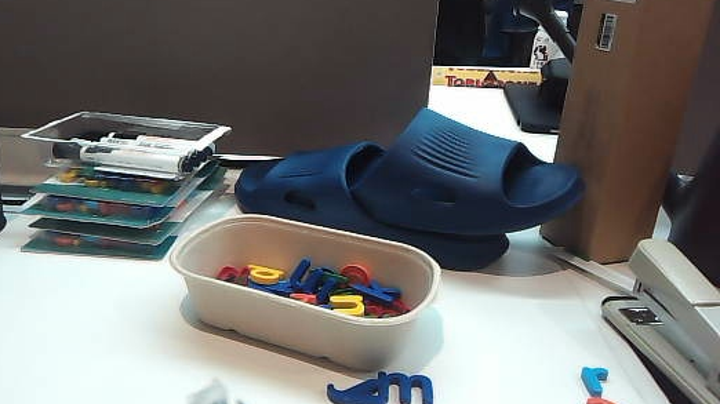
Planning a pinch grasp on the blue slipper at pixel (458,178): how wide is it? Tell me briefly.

The estimated width of the blue slipper at pixel (458,178) is 9 cm.

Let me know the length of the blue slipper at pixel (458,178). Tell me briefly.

The estimated length of the blue slipper at pixel (458,178) is 15 cm.

